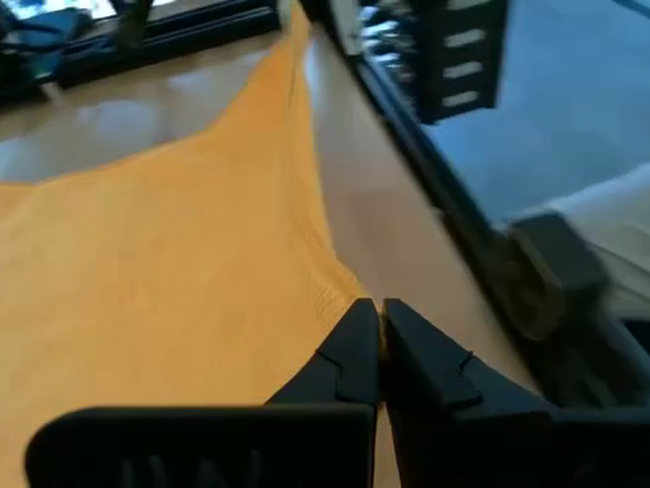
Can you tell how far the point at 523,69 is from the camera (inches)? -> The point at 523,69 sits about 69.2 inches away.
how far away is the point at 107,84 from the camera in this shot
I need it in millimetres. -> It's roughly 488 millimetres from the lens.
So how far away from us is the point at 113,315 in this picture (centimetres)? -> Around 27.1 centimetres.
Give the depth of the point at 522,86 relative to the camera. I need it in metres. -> That's 1.678 metres.
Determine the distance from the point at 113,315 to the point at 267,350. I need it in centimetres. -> About 10.7 centimetres, straight-line.
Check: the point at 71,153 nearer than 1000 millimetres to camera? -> yes
